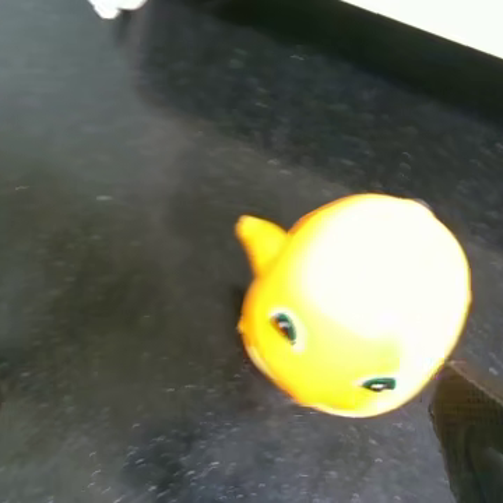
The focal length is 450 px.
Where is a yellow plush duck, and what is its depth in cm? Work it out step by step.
Position in the image: (355, 308)
Edge pixels: (351, 196), (358, 417)
Size in pixels = √((358 − 351)² + (417 − 196)²) = 221 px
True size ≈ 6.5 cm
Depth = focal length × true size ÷ size in pixels = 450 × 6.5 ÷ 221 = 13.2 cm
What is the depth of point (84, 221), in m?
0.28
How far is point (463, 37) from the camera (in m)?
0.22
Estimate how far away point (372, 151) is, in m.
0.29
